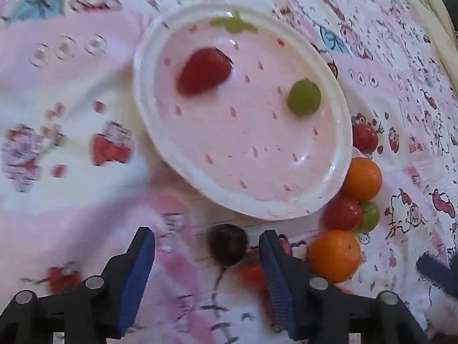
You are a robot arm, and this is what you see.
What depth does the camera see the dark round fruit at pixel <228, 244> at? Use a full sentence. Seen from the camera, the dark round fruit at pixel <228, 244> lies at a depth of 0.149 metres.
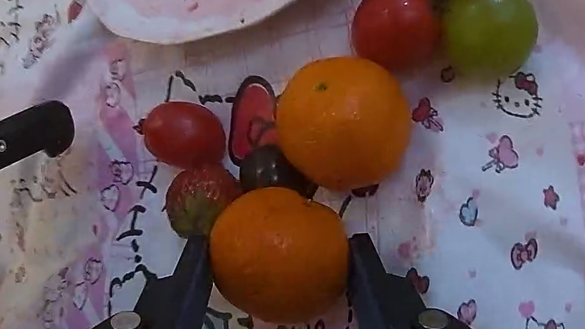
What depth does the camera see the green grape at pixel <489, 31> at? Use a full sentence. Seen from the camera, the green grape at pixel <489, 31> lies at a depth of 0.105 metres.
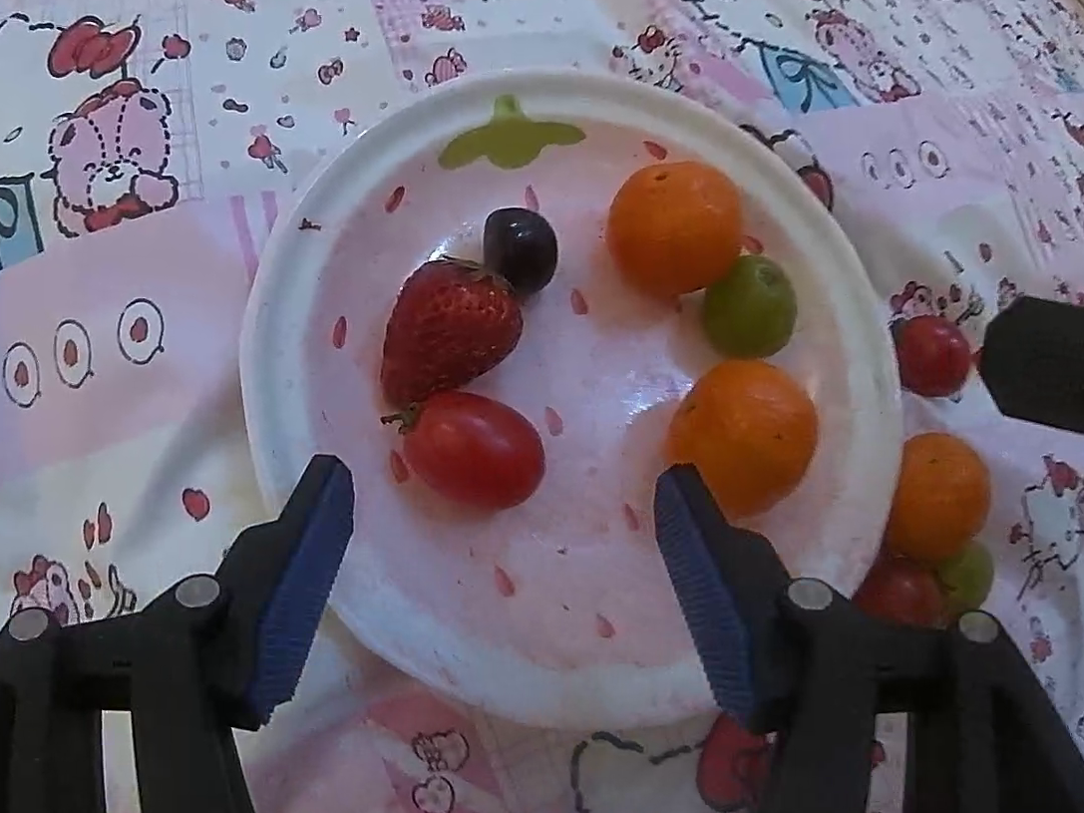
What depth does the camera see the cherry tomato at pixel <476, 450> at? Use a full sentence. Seen from the camera, the cherry tomato at pixel <476, 450> lies at a depth of 0.148 metres.
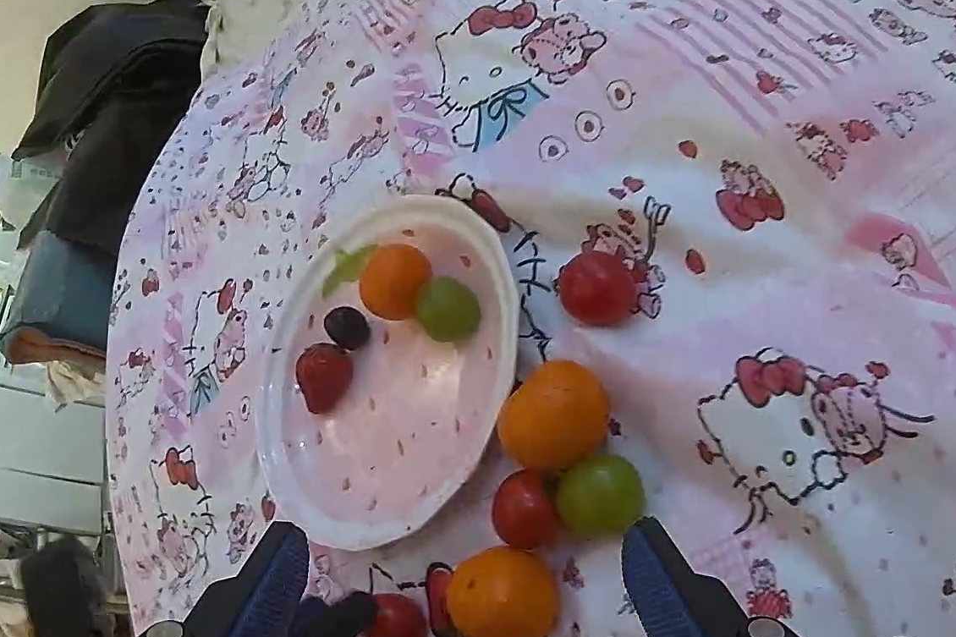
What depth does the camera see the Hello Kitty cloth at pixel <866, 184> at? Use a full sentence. Seen from the camera, the Hello Kitty cloth at pixel <866, 184> lies at a depth of 0.134 metres.
